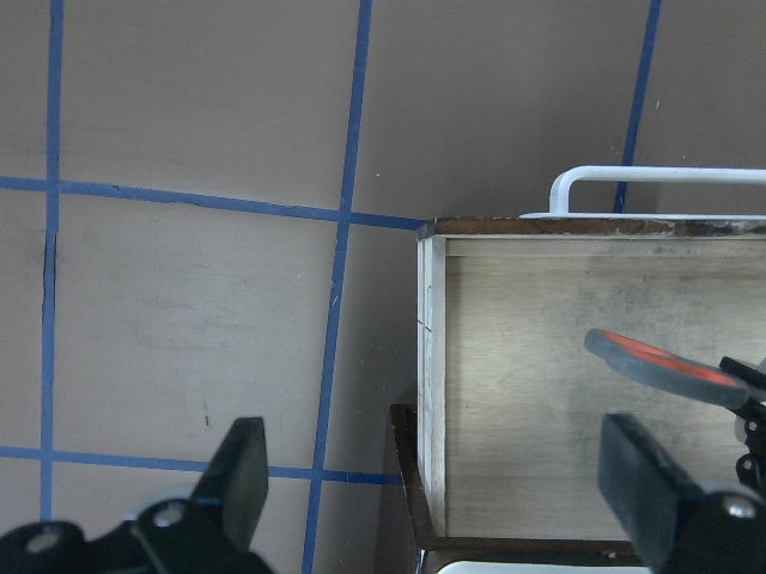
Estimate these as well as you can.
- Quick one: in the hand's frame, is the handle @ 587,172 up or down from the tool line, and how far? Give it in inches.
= up: 2.7
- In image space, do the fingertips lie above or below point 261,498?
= above
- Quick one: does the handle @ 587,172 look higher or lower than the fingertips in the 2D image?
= higher
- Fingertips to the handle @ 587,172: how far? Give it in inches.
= 9.4
